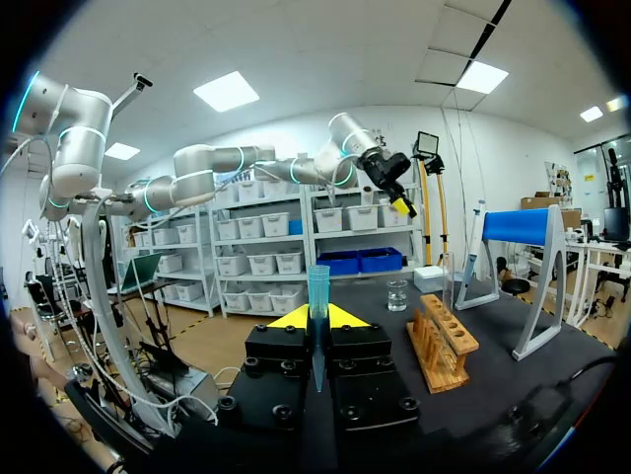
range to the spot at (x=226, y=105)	204 centimeters.
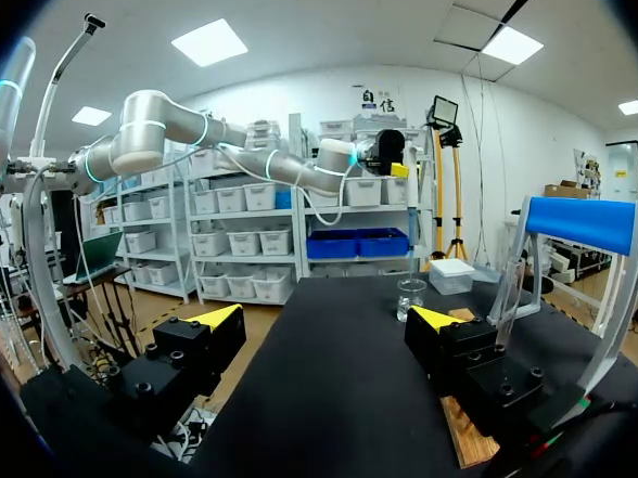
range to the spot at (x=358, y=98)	217 centimeters.
